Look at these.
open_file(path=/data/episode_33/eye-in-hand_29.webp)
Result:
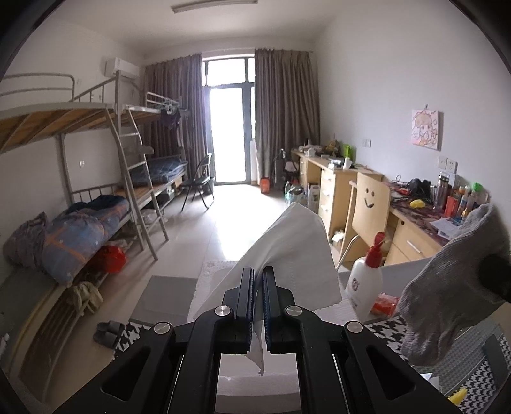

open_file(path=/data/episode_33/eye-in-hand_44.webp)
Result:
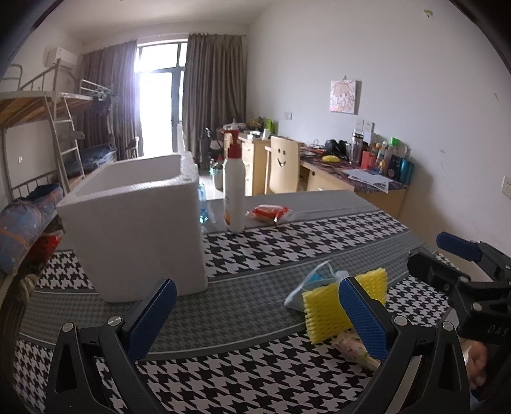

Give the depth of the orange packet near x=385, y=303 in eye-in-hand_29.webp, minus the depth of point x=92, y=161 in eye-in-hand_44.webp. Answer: -1.74 metres
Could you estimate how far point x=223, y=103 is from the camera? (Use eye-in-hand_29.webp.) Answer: Around 3.20 metres
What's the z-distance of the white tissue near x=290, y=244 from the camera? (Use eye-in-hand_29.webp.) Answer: Around 0.13 metres
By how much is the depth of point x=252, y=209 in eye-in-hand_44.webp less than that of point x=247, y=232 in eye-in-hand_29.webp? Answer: 1.70 metres
